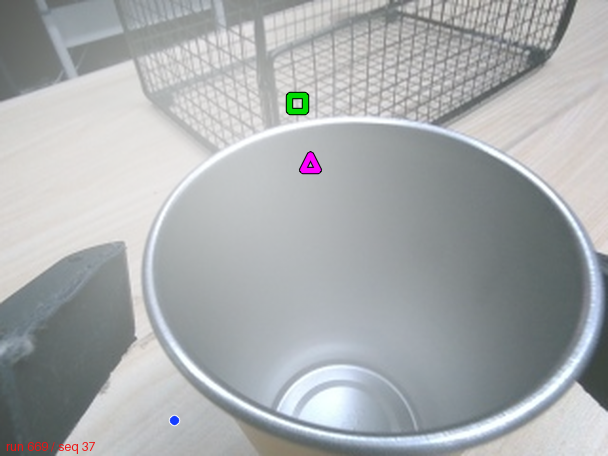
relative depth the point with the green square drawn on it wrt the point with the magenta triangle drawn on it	248 millimetres
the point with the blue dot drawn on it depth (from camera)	168 millimetres
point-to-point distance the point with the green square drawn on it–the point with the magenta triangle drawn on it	264 millimetres
